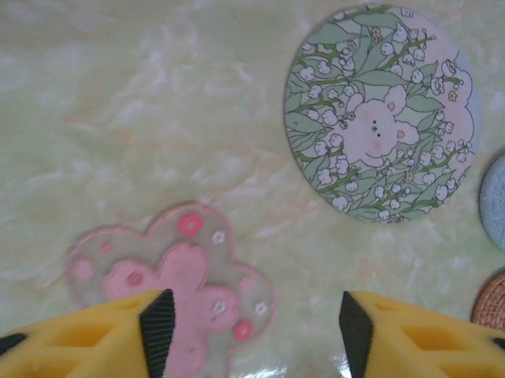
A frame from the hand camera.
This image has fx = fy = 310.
Is the floral bear coaster at (185, 255) or the flowered coaster at (493, 185) located closer to the gripper's fingertips?
=> floral bear coaster
What 3D move in camera directions (left/right, up/down, forward/back) takes the round lily-and-lamb printed coaster at (383, 116) to the position of the flowered coaster at (493, 185)? I need it in cm.
=> right: 10.5, down: 5.8 and forward: 1.5
